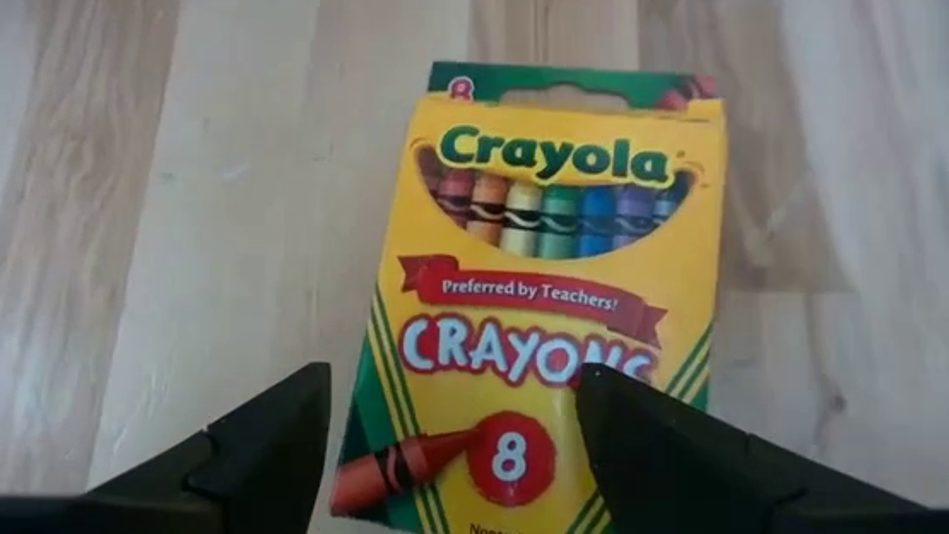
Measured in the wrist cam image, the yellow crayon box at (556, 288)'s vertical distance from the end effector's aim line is 1.6 cm up.
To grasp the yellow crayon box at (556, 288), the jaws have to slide right.
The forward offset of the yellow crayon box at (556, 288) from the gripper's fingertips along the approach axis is 1.2 cm.
